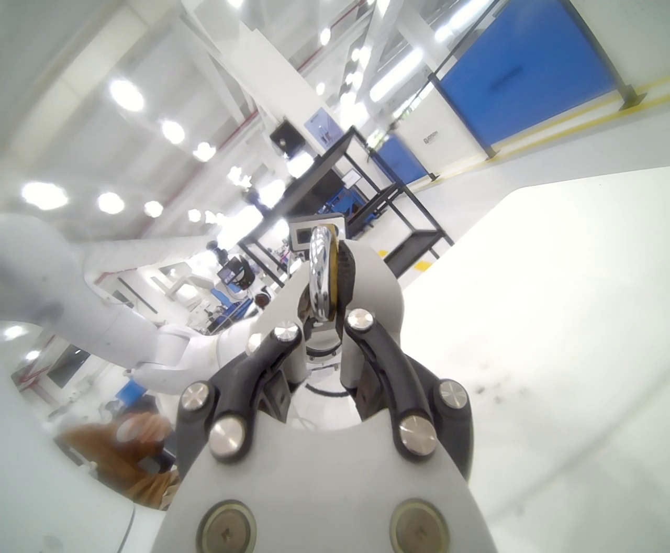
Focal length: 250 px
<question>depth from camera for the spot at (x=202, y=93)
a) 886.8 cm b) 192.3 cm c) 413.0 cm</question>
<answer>c) 413.0 cm</answer>
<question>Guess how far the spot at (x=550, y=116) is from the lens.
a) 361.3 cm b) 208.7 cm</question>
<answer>b) 208.7 cm</answer>
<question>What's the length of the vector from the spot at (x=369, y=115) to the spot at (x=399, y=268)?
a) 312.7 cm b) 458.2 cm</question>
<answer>b) 458.2 cm</answer>
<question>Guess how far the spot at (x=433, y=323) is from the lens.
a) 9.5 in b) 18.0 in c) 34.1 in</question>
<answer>b) 18.0 in</answer>
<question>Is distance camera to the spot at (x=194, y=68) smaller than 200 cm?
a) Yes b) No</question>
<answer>b) No</answer>
